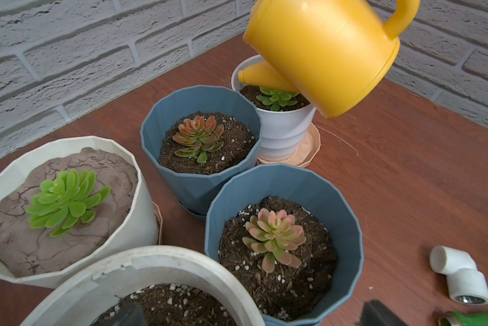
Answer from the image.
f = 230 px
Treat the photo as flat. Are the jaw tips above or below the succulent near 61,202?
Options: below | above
below

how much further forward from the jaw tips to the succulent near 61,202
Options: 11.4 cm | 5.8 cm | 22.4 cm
11.4 cm

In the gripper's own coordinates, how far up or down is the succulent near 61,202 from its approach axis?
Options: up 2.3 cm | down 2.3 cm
down 2.3 cm

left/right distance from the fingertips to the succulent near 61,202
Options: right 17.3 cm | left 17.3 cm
left 17.3 cm

